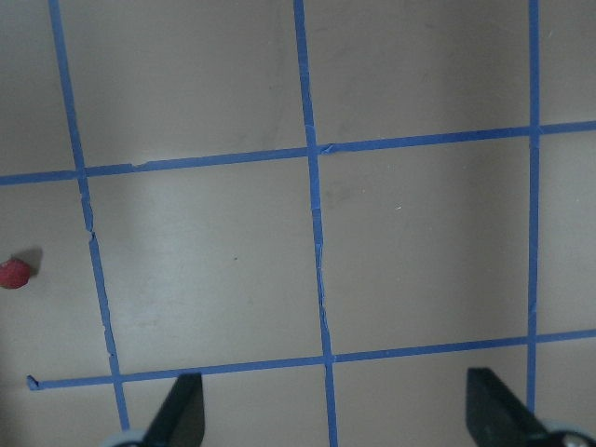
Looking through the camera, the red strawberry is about 17.5 inches away.
